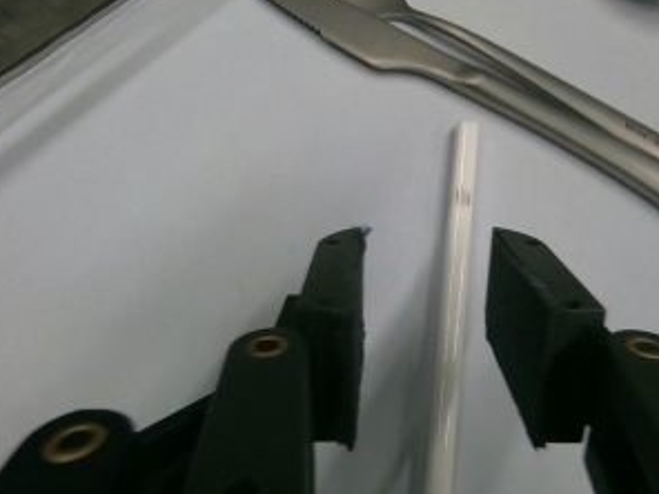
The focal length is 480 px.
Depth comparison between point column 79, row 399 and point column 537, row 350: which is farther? Point column 79, row 399
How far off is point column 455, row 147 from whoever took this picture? ~15.7 cm
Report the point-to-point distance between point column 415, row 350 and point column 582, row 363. ~6.1 cm
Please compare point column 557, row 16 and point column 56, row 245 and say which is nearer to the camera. Point column 56, row 245
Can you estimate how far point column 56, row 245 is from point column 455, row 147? ~12.4 cm
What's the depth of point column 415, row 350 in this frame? ~12.8 cm
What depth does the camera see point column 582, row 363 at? ~6.9 cm
